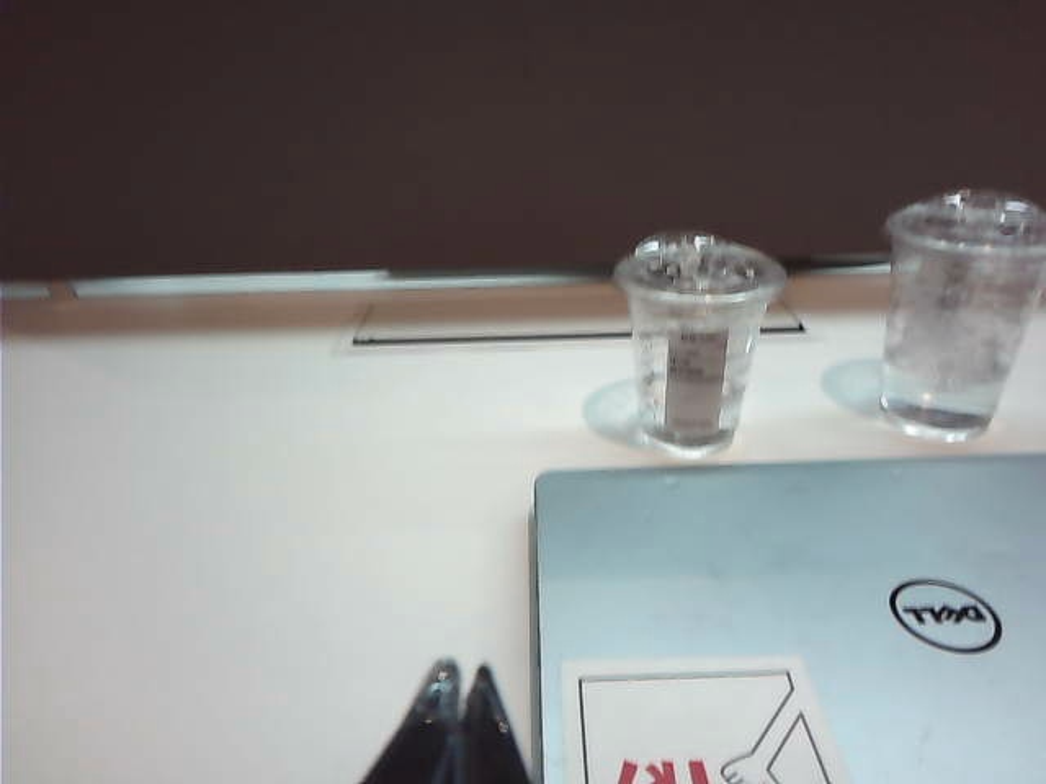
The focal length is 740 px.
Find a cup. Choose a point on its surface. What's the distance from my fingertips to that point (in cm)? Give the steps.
Where the fingertips would meet: pixel (464, 691), depth ~ 9.5 cm
Cup: pixel (698, 289), depth ~ 40.1 cm
Ahead = object depth - fingertip depth = 40.1 - 9.5 = 30.6 cm
Right of the fingertips ~ 9.7 cm
Down from the fingertips ~ -9.4 cm
Distance = sqrt(ahead**2 + right**2 + down**2) = sqrt(30.6**2 + 9.7**2 + (-9.4)**2) = 33.4 cm
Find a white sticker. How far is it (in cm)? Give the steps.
Position in the image: (695, 719)
Edge pixels: (566, 721), (824, 721)
Size in pixels = 824 - 566 = 258 px
Physical size ~ 9.0 cm
Distance = focal length * physical size / size in pixels = 740 * 9.0 / 258 = 25.8 cm
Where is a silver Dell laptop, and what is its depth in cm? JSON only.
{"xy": [870, 588], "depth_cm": 31.5}
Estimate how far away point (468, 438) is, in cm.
47.9
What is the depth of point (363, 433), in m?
0.490
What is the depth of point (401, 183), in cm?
68.8
